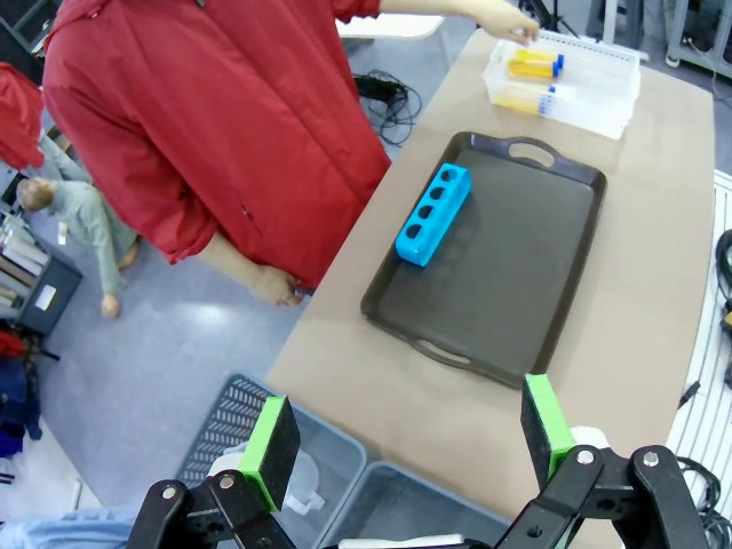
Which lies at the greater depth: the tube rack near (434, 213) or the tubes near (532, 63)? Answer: The tubes.
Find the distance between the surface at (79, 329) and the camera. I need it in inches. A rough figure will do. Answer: Approximately 84in.
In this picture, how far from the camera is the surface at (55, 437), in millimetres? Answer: Approximately 1862mm.
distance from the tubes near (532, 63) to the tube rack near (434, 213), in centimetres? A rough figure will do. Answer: Approximately 44cm.
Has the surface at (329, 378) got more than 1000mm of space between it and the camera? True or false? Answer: False.
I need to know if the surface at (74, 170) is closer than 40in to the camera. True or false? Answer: False.
